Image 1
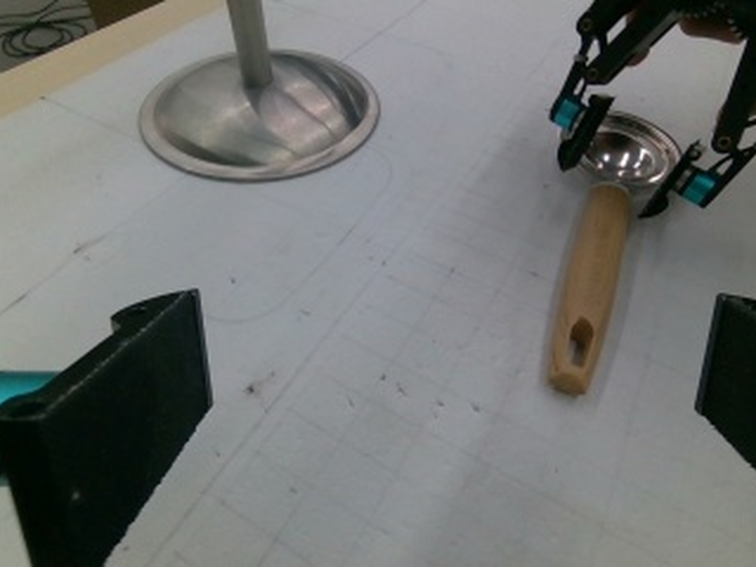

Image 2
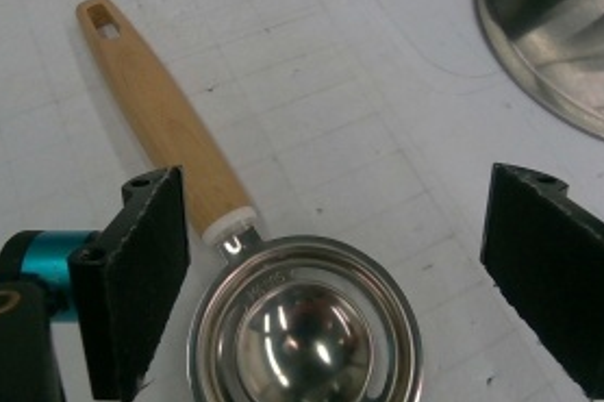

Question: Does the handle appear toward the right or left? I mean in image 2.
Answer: left

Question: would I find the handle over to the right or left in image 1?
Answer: right

